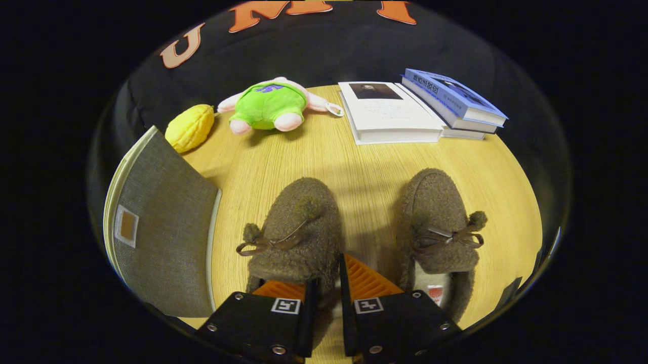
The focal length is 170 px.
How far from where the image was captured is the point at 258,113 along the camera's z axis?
239mm

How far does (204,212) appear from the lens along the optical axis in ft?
0.660

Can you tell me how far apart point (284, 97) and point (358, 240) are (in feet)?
0.922

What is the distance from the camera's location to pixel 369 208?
0.210m

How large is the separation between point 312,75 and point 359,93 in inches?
10.56

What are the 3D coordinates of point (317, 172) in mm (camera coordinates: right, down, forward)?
(-17, -28, 251)

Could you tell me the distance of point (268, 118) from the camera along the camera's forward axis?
249 millimetres

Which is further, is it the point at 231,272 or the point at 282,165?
the point at 282,165

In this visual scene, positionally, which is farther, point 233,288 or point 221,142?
point 221,142

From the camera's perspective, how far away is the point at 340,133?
290mm

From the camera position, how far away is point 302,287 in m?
0.092

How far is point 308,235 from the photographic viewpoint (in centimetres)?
13.1

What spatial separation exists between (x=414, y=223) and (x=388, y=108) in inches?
10.11

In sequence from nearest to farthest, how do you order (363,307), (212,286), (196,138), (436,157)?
(363,307)
(212,286)
(436,157)
(196,138)

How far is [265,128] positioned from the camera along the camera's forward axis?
28.3 cm

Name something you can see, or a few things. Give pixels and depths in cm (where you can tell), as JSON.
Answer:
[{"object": "storage box", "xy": [162, 227]}, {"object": "wooden table", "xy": [364, 167], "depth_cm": 24.4}, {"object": "white book", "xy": [390, 114], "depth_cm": 26.3}, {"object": "yellow plush fruit", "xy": [190, 128]}, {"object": "green shirt", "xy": [268, 106], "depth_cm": 23.5}]

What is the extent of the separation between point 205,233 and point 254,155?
185 mm

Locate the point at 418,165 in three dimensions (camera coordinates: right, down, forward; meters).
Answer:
(0.142, -0.042, 0.233)
